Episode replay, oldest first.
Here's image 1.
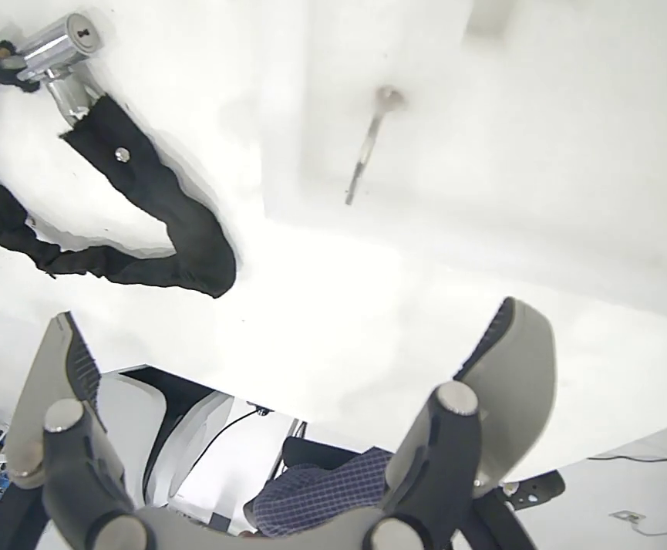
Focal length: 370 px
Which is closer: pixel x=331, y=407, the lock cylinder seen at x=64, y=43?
the lock cylinder seen at x=64, y=43

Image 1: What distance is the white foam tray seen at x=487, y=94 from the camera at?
~12.6 cm

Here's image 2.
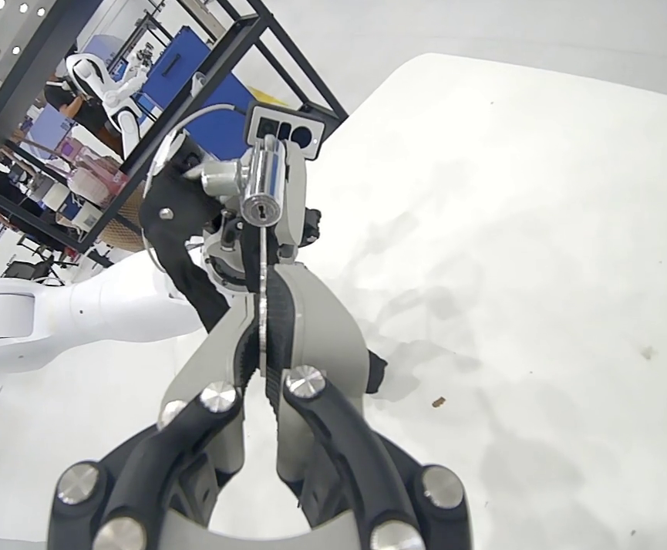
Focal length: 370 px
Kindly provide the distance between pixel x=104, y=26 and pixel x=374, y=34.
~387.0 cm

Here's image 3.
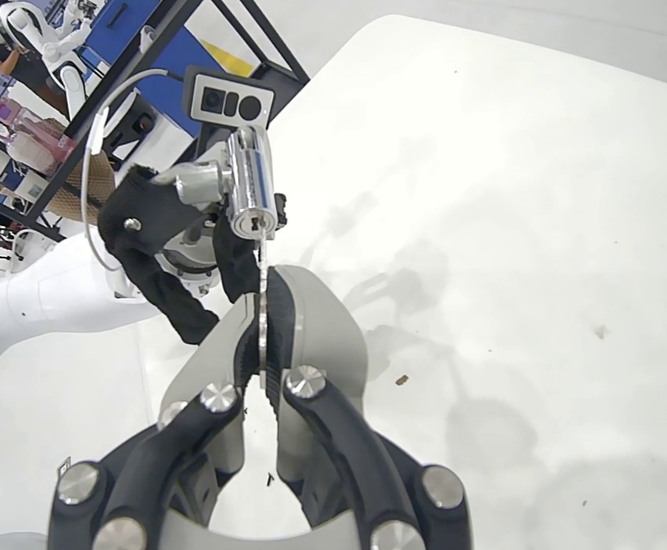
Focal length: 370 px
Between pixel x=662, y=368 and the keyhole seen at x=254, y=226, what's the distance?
~25.1 cm

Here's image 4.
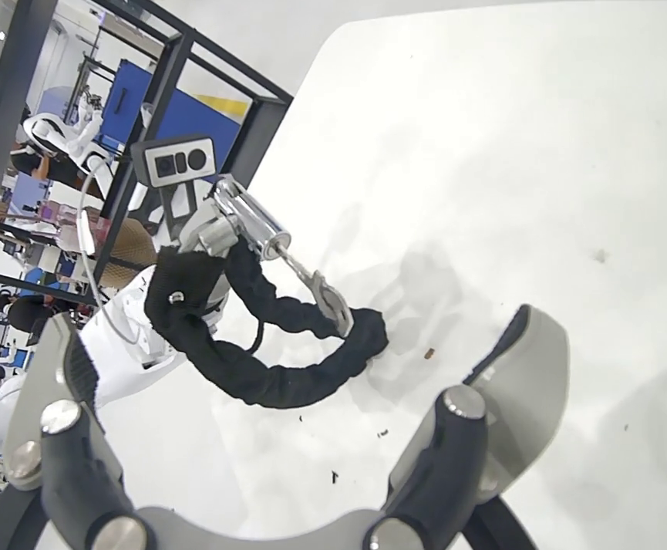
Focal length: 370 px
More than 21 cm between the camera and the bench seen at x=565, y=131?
yes

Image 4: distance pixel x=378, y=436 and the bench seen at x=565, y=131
~28.4 cm

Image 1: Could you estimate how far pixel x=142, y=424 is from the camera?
~51.3 cm

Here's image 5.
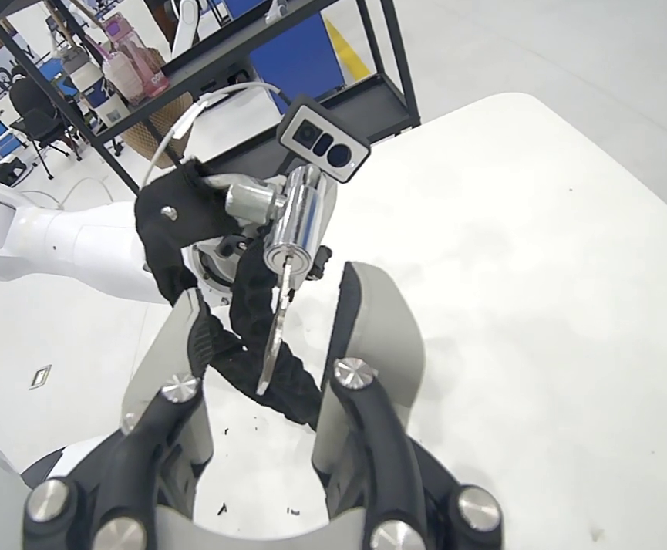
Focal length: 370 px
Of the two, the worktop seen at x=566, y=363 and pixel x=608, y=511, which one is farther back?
the worktop seen at x=566, y=363

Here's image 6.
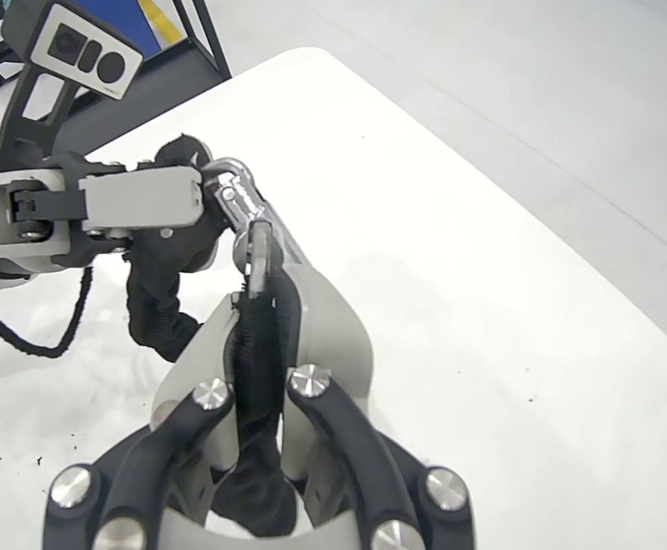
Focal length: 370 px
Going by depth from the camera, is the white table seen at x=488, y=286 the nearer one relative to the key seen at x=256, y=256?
no

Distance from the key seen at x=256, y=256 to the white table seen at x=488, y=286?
~22.3 cm

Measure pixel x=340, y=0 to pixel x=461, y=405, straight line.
~227.9 cm

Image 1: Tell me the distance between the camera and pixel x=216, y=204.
~21.0 cm

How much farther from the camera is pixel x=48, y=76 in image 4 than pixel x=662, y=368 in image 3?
378.6 cm

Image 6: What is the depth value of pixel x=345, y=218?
~34.6 cm

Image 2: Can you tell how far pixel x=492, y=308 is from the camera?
~31.5 cm

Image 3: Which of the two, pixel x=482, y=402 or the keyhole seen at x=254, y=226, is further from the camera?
pixel x=482, y=402

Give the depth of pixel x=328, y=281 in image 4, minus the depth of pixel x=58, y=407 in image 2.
-198.3 cm

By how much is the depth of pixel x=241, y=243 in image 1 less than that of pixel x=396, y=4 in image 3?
151.8 cm

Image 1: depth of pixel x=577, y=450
~31.1 cm

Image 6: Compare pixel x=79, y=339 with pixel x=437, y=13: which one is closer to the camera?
pixel x=79, y=339

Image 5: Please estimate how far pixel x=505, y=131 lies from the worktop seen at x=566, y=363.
~32.3 cm

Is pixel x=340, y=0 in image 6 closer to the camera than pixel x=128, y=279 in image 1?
no

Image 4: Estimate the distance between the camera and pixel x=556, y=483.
~22.8 cm

